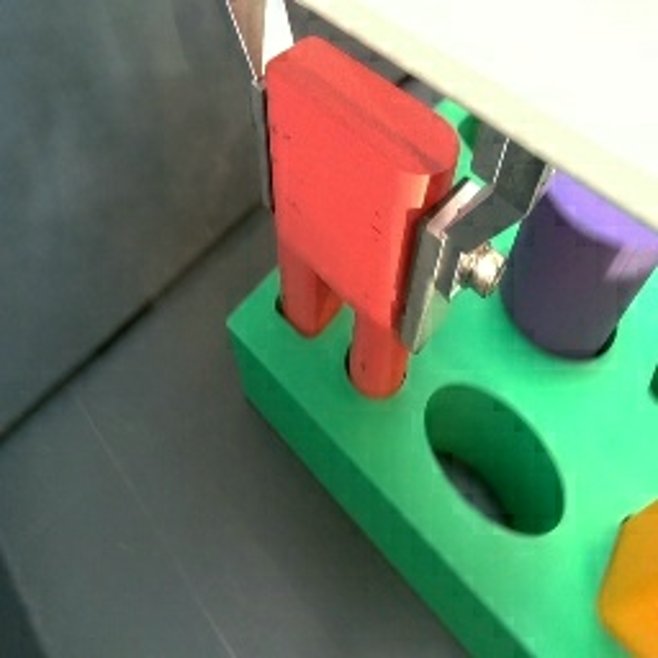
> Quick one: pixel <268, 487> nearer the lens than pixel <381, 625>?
No
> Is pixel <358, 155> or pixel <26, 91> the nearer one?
pixel <358, 155>
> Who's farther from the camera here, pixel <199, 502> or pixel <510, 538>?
pixel <199, 502>
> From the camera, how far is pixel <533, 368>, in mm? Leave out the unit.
170
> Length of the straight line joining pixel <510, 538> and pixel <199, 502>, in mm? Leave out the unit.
139
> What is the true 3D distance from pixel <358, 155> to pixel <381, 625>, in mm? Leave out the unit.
144
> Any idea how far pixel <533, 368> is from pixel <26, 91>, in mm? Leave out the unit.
275
